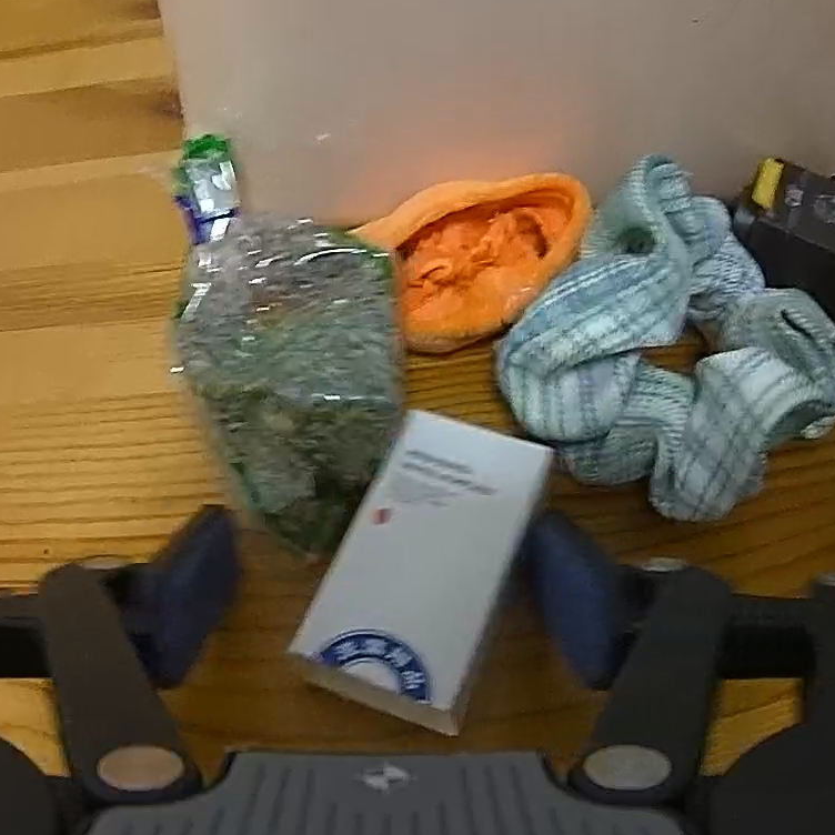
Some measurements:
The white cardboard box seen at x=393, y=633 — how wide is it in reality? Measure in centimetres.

3.1

